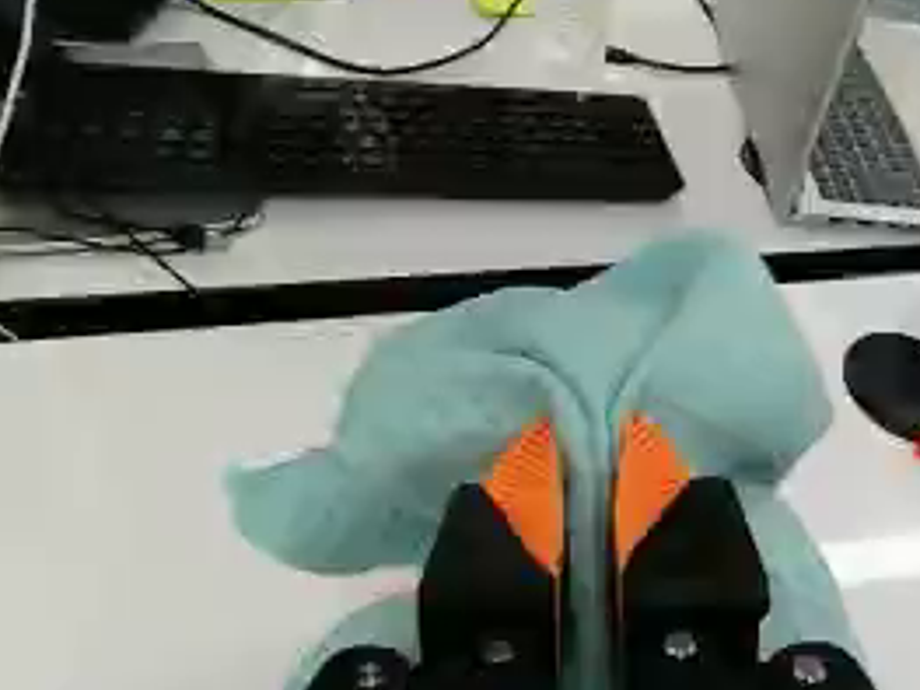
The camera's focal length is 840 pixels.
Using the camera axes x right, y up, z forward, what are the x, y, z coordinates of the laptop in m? (0.240, 0.156, 0.690)
